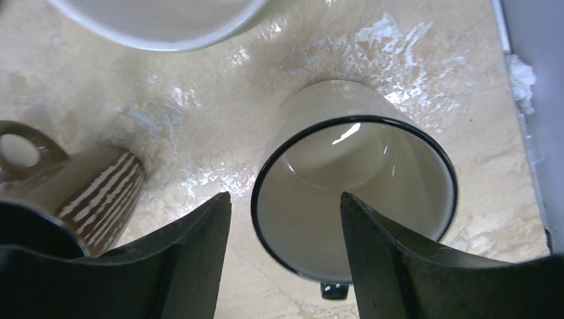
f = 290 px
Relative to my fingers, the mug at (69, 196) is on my left.
